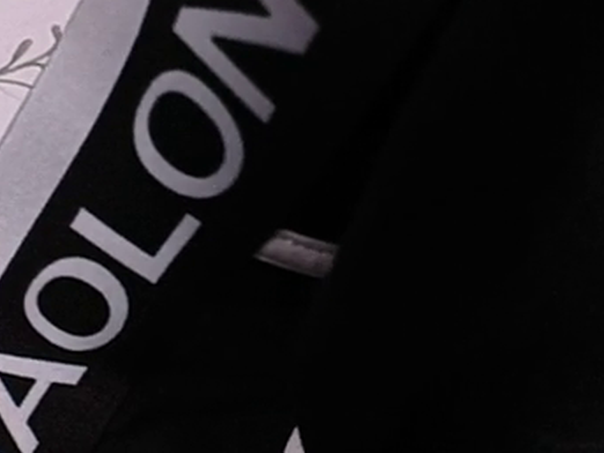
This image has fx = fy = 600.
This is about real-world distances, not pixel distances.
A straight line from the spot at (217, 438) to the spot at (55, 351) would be 3 cm long.
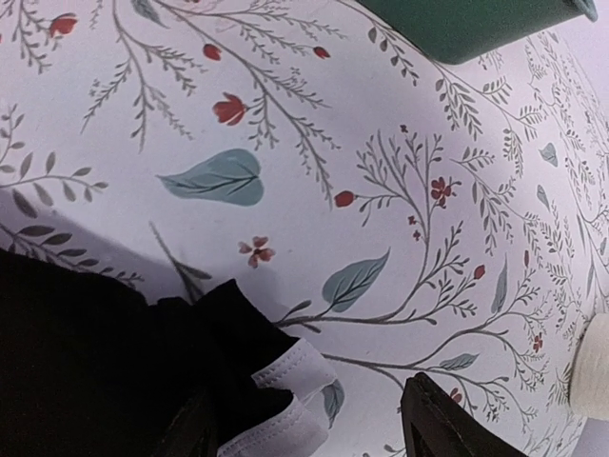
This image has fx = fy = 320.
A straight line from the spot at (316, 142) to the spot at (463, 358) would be 13 cm long.
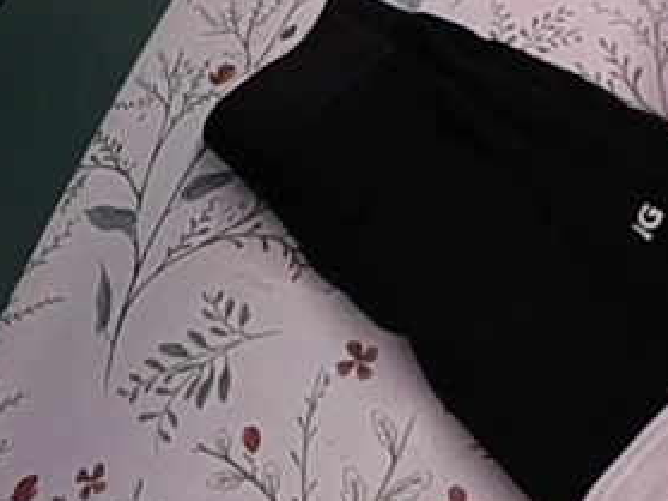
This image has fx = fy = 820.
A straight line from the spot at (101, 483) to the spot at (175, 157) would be 13 cm long.
